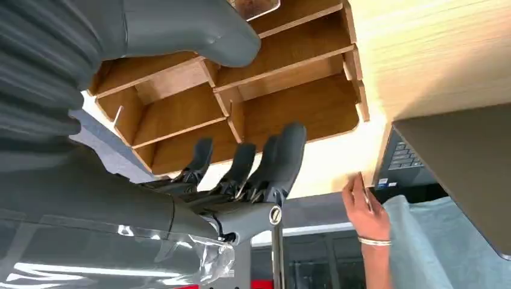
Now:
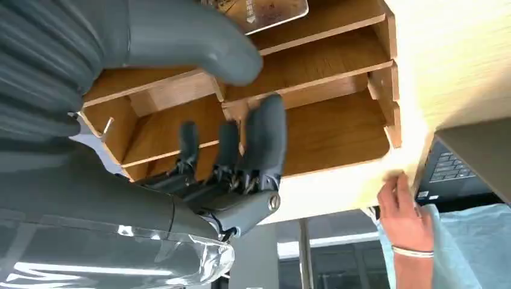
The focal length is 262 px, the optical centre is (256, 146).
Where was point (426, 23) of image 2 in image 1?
[383, 19]
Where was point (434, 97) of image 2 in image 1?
[391, 88]
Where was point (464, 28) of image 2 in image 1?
[415, 27]
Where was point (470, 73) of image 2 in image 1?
[422, 69]
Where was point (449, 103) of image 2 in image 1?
[404, 95]
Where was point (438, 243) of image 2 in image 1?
[393, 225]
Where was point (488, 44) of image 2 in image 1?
[435, 43]
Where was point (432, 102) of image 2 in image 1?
[389, 93]
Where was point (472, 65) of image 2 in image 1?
[423, 61]
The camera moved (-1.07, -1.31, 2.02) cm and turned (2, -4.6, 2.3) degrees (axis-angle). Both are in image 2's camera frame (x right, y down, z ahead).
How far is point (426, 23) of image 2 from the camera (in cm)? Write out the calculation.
Match in image 1: (383, 19)
Lens distortion: small
With the camera's turn undone = (383, 19) rotated by (-2, 4.6, -2.3) degrees = (402, 20)
Parallax in x = 402 − 426 = -24 px
Pixels from centre = 402 − 256 = 146 px
Depth = (focal length × move right − pixels from centre × move ahead) ÷ parallax = (262 × (-1.07) − 146 × 2.02) ÷ (-24) = (-280.34 − 294.92) ÷ (-24) = -575.26 ÷ (-24) = 24.0 cm
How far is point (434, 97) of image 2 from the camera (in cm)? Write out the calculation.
Match in image 1: (391, 88)
Lens distortion: small
With the camera's turn undone = (391, 88) rotated by (-2, 4.6, -2.3) degrees = (415, 89)
Parallax in x = 415 − 434 = -19 px
Pixels from centre = 415 − 256 = 159 px
Depth = (focal length × move right − pixels from centre × move ahead) ÷ parallax = (262 × (-1.07) − 159 × 2.02) ÷ (-19) = (-280.34 − 321.18) ÷ (-19) = -601.52 ÷ (-19) = 31.7 cm
